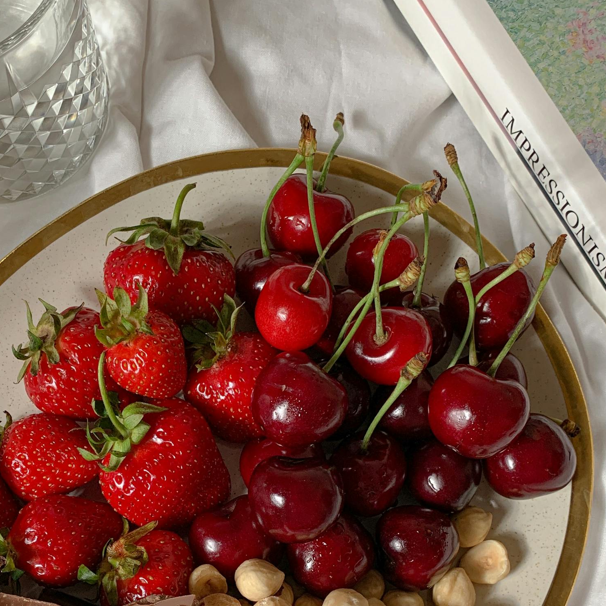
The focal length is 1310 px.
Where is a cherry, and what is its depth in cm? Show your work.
Pixel: (476, 411)
Edges: (429, 400), (525, 423)
Span in the image = √((525 - 429)² + (423 - 400)²) = 99 px
Actual span ≈ 2.6 cm
Distance from the camera = focal length × actual span / span in the image = 1310 × 2.6 / 99 = 34.4 cm
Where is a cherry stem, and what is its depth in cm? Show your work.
Pixel: (533, 301)
Edges: (492, 378), (566, 235)
Span in the image = √((566 - 492)² + (378 - 235)²) = 161 px
Actual span ≈ 4.3 cm
Distance from the camera = focal length × actual span / span in the image = 1310 × 4.3 / 161 = 35.0 cm
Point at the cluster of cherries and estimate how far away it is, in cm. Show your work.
Pixel: (403, 404)
Edges: (340, 116), (357, 580)
Span in the image = √((357 - 340)² + (580 - 116)²) = 464 px
Actual span ≈ 12.8 cm
Distance from the camera = focal length × actual span / span in the image = 1310 × 12.8 / 464 = 36.1 cm
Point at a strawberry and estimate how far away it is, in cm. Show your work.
Pixel: (158, 462)
Edges: (98, 420), (219, 504)
Span in the image = √((219 - 98)² + (504 - 420)²) = 147 px
Actual span ≈ 4.0 cm
Distance from the camera = focal length × actual span / span in the image = 1310 × 4.0 / 147 = 35.6 cm
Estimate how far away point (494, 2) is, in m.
0.392
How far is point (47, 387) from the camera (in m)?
0.366
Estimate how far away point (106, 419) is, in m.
0.360
